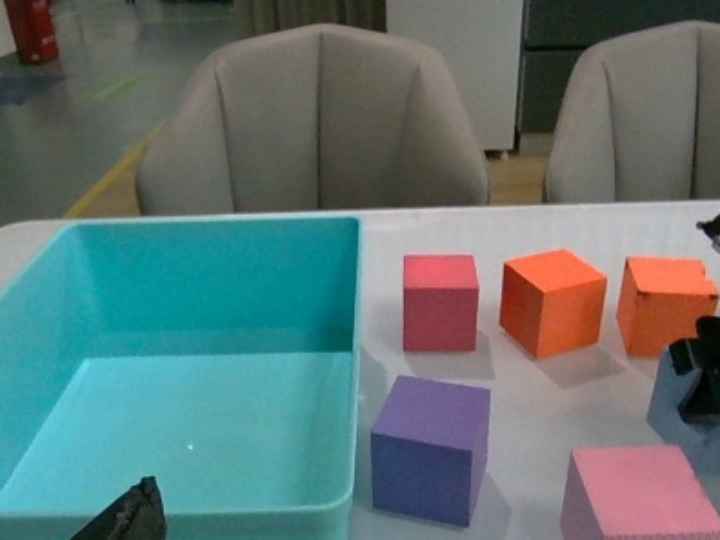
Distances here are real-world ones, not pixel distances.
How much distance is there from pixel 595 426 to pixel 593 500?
0.521 feet

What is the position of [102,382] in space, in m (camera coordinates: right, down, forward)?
(-0.199, 0.087, 0.559)

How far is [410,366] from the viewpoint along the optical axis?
56.7 cm

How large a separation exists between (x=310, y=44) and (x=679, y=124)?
53.8cm

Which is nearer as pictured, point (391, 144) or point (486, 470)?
point (486, 470)

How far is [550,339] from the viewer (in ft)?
1.838

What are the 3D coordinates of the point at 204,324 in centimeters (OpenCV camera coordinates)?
(-13.0, 4.6, 61.1)

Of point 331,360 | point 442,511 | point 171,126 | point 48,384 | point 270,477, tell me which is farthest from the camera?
point 171,126

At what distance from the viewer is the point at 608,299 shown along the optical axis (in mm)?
650

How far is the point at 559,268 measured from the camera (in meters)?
0.570

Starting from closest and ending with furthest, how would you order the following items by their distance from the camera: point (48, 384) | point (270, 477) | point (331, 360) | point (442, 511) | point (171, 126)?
1. point (442, 511)
2. point (270, 477)
3. point (48, 384)
4. point (331, 360)
5. point (171, 126)

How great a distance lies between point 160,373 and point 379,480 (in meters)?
0.231

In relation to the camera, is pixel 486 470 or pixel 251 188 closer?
pixel 486 470

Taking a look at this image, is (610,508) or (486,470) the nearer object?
(610,508)

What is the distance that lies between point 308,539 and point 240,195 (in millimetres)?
815

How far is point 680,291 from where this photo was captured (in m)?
0.533

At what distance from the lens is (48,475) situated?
46.5 centimetres

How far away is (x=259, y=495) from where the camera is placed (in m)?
0.443

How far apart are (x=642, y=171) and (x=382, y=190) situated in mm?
368

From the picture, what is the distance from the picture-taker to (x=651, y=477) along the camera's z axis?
0.354m

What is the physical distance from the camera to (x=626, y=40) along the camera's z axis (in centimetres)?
105.7

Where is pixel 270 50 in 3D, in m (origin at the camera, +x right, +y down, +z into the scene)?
(-0.128, -0.313, 1.061)

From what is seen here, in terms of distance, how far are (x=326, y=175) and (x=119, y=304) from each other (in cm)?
52.3
